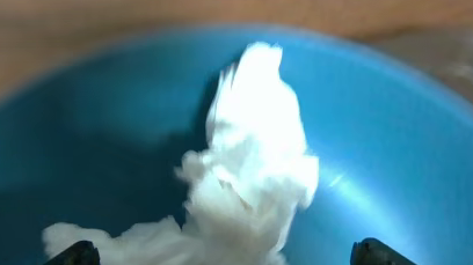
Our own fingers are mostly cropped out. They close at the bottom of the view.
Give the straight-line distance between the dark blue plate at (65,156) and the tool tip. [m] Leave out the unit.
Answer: 0.058
